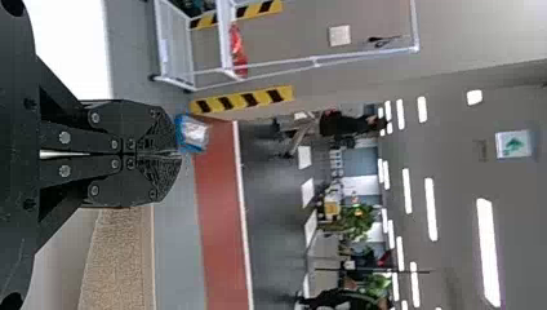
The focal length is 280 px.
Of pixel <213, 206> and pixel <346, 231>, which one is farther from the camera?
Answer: Pixel <346, 231>
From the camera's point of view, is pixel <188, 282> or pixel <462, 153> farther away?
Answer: Pixel <462, 153>
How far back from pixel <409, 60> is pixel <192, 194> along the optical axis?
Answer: 0.42 metres
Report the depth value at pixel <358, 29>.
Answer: 1.79 metres
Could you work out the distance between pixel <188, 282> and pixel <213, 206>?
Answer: 0.64 metres
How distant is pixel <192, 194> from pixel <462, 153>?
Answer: 3.73 metres
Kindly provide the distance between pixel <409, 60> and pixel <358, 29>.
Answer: 0.38 metres
